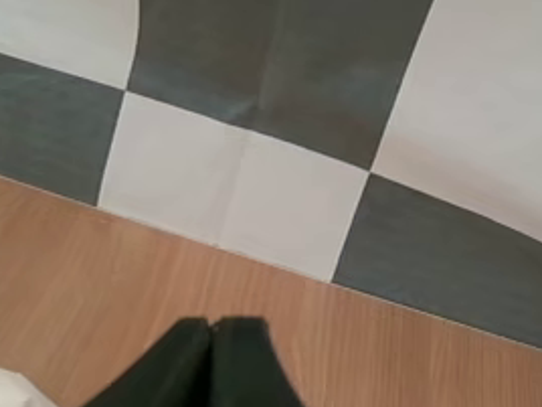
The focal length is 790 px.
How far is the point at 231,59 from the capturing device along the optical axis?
441mm

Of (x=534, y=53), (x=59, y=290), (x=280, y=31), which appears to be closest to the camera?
(x=534, y=53)

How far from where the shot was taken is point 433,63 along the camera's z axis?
408 mm

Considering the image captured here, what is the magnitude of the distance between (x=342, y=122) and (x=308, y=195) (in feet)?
0.191

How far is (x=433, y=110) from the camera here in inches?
16.78

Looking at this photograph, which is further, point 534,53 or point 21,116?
point 21,116

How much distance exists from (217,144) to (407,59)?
13.2cm

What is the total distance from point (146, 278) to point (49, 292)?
2.20 inches

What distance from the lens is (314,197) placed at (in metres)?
0.486

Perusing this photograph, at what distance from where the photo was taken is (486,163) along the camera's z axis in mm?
438

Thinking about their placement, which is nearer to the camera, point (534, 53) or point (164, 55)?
point (534, 53)

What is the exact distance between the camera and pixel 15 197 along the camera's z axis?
0.494 m

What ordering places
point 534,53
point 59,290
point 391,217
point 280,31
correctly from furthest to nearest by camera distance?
point 391,217
point 59,290
point 280,31
point 534,53

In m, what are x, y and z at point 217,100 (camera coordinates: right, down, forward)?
(-0.031, -0.061, 0.462)

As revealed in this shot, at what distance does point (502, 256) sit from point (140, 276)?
0.217 meters

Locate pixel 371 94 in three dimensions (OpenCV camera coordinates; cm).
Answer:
(5.6, -6.1, 43.1)

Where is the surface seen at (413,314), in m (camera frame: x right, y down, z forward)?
(0.091, 0.070, 0.504)

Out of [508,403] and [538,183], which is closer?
[538,183]

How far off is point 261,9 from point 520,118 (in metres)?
0.151

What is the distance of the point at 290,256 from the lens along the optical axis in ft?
1.672

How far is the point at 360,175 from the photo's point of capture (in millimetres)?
468

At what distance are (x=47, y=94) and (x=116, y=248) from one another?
10.2 cm

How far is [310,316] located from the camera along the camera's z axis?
1.583 ft
